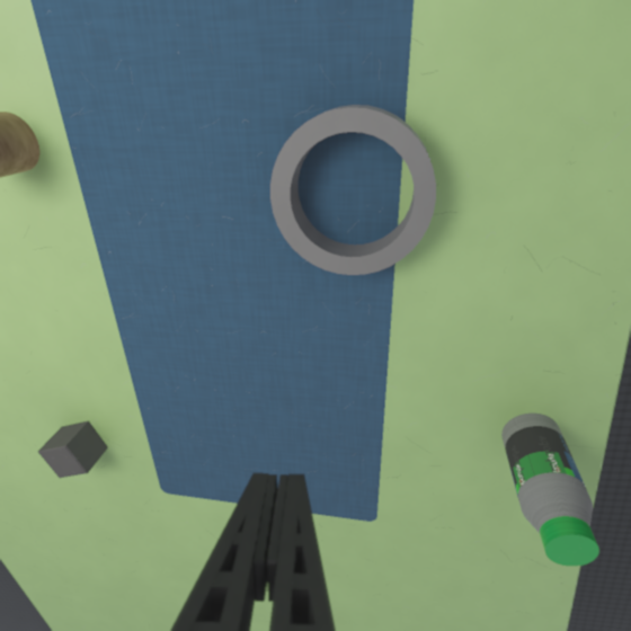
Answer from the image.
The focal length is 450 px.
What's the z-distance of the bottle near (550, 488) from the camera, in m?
Roughly 0.29 m.

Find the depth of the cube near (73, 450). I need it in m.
Roughly 0.42 m.

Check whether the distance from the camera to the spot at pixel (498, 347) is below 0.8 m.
Yes.

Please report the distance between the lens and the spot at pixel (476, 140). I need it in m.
Roughly 0.27 m.

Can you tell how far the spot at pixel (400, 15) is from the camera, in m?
Roughly 0.24 m.

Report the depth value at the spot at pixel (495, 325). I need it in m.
Roughly 0.32 m.

